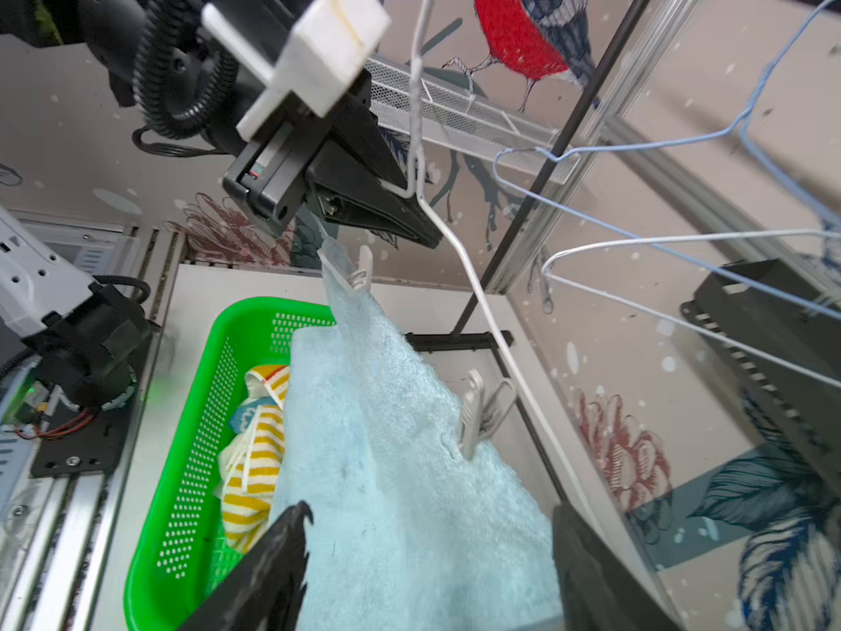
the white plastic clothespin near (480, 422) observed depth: 8.5 in
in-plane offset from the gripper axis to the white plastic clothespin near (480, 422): right by 1.2 in, then down by 2.4 in
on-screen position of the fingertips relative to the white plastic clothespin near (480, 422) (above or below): below
